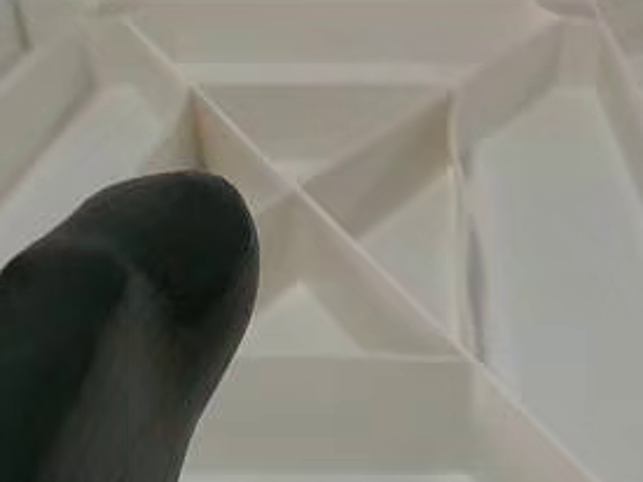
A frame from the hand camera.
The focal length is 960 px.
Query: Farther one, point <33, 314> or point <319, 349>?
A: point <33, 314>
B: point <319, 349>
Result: B
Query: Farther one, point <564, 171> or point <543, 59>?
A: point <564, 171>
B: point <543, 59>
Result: B
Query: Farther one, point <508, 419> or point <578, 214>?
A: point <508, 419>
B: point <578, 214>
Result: B
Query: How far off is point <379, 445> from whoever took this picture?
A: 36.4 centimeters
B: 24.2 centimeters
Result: B
